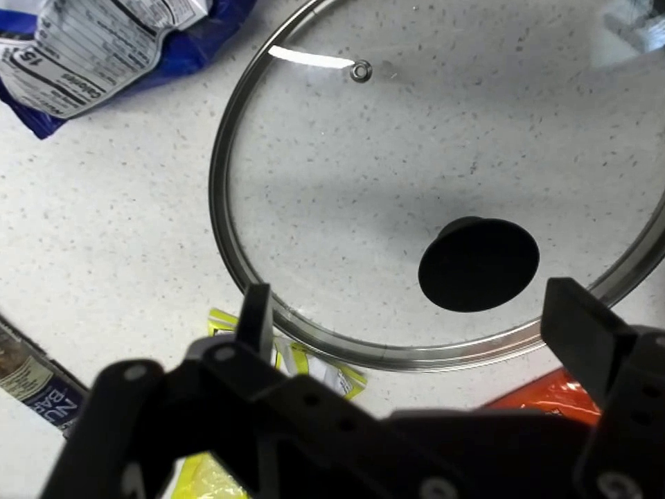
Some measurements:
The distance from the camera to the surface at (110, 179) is 11.3 in.
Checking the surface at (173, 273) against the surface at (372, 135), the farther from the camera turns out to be the surface at (173, 273).
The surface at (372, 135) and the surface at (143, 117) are 4.8 in apart.
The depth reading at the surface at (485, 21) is 9.6 in.
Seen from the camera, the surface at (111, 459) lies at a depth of 3.2 in.
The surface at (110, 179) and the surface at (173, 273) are 2.9 in apart.
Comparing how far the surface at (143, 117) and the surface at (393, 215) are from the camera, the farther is the surface at (393, 215).
